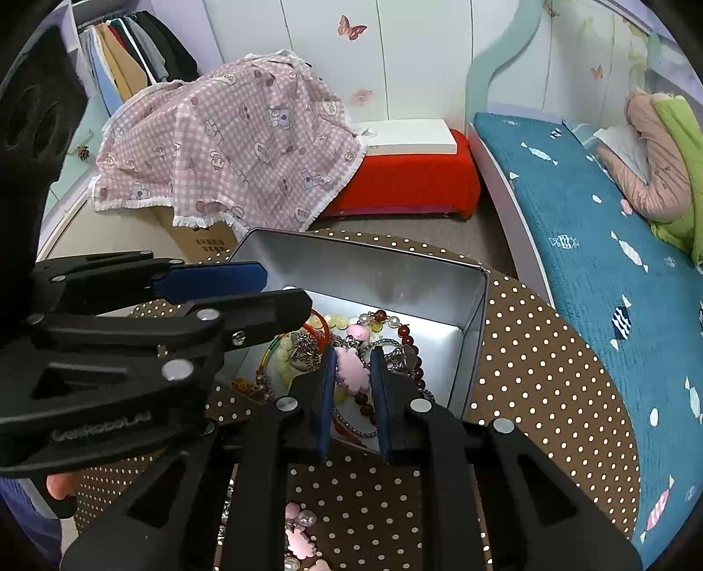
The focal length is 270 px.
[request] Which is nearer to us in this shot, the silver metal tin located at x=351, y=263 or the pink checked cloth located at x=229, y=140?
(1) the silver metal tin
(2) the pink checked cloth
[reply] 1
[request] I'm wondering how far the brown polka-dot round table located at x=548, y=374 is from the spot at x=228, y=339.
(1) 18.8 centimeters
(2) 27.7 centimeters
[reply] 1
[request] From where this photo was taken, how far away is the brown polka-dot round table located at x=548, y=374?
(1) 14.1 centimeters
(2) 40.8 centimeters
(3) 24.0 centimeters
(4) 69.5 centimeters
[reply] 1
